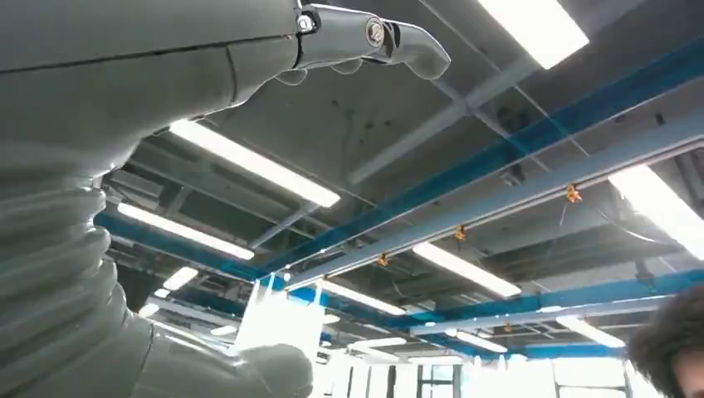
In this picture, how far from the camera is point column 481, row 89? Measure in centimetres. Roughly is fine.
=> 210 cm.
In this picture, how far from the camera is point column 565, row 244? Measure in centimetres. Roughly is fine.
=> 310 cm.
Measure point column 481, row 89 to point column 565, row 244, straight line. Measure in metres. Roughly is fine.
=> 1.79 m.
